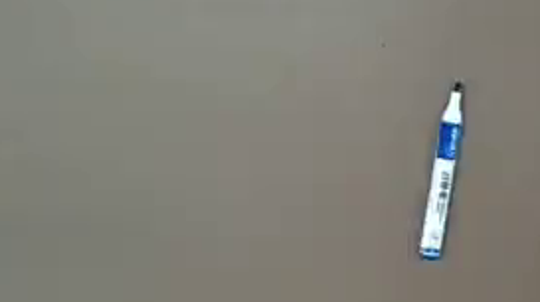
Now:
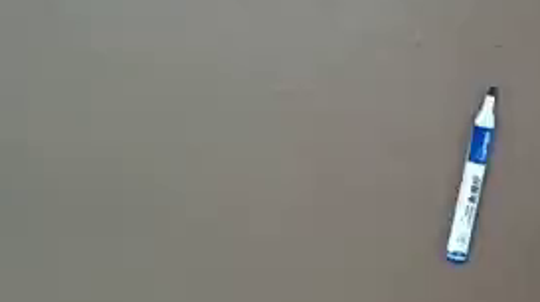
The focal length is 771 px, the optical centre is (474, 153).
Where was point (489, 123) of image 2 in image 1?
[456, 119]
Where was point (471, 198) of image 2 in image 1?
[442, 194]
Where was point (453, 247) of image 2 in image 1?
[427, 244]
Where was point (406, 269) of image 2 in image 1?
[381, 269]
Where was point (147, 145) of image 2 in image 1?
[119, 155]
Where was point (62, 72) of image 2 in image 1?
[32, 86]
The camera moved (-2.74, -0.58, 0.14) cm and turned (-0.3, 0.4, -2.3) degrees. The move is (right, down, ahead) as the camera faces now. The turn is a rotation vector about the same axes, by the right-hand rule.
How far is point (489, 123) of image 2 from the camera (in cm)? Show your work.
Match in image 1: (456, 119)
Lens distortion: small
With the camera's turn undone = (456, 119) rotated by (0.3, -0.4, 2.3) degrees = (452, 114)
Disparity in x = 452 - 489 = -37 px
Pixels from centre = 452 - 474 = -22 px
Depth = (focal length * move right - pixels from centre * move ahead) / disparity = (771 * (-2.74) - (-22) * 0.14) / (-37) = (-2112.54 - (-3.08)) / (-37) = -2109.46 / (-37) = 57.0 cm
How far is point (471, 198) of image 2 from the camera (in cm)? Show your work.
Match in image 1: (442, 194)
Lens distortion: small
With the camera's turn undone = (442, 194) rotated by (0.3, -0.4, 2.3) degrees = (435, 189)
Disparity in x = 435 - 471 = -36 px
Pixels from centre = 435 - 474 = -39 px
Depth = (focal length * move right - pixels from centre * move ahead) / disparity = (771 * (-2.74) - (-39) * 0.14) / (-36) = (-2112.54 - (-5.46)) / (-36) = -2107.08 / (-36) = 58.5 cm
